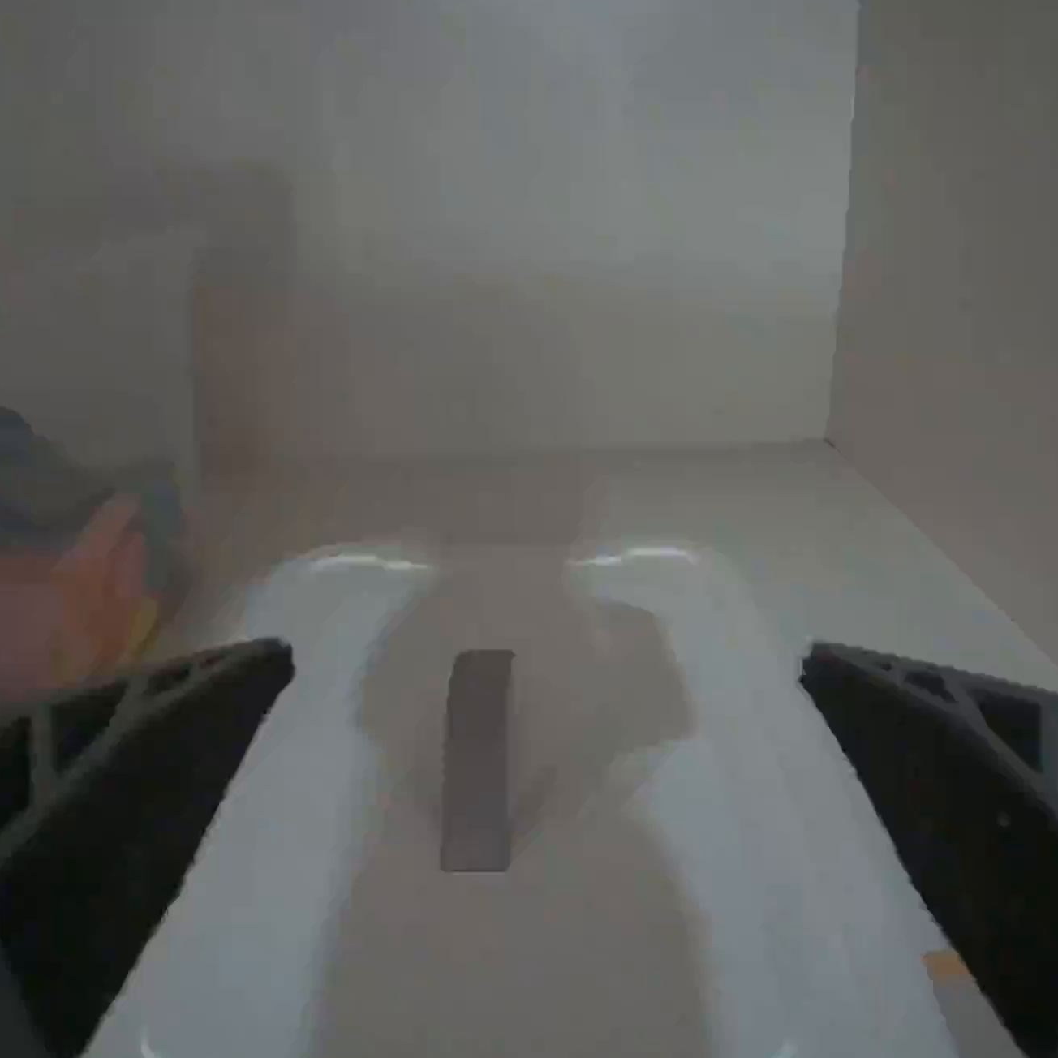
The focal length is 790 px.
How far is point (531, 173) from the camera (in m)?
0.66
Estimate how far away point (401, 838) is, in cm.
29.9
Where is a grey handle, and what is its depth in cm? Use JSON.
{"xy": [481, 763], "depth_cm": 30.2}
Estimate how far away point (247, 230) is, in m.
0.66
